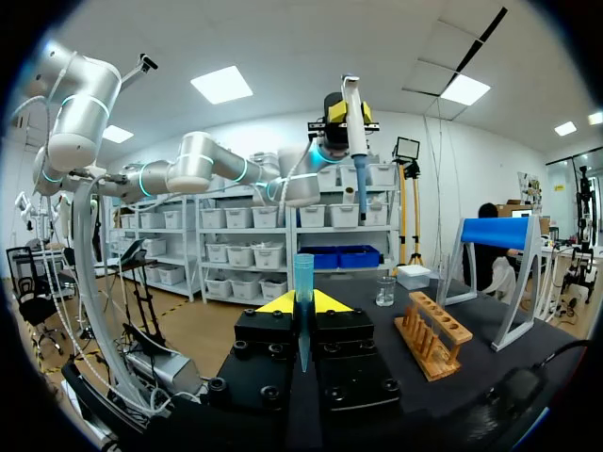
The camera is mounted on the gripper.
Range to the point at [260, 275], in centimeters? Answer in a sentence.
The distance from the camera to the point at [260, 275] is 233.1 centimeters.
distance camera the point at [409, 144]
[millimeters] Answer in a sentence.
From where the picture was taken, the point at [409, 144] is about 1697 millimeters away.
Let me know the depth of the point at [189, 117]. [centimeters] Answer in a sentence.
Along the camera's viewing axis, the point at [189, 117] is 238.4 centimeters out.
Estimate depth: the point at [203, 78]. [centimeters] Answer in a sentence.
From the viewpoint of this photo, the point at [203, 78] is 156.6 centimeters away.
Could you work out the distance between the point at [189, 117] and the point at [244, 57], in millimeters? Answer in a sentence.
distance from the point at [189, 117] to the point at [244, 57] is roughly 1507 millimeters
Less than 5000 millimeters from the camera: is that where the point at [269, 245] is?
yes
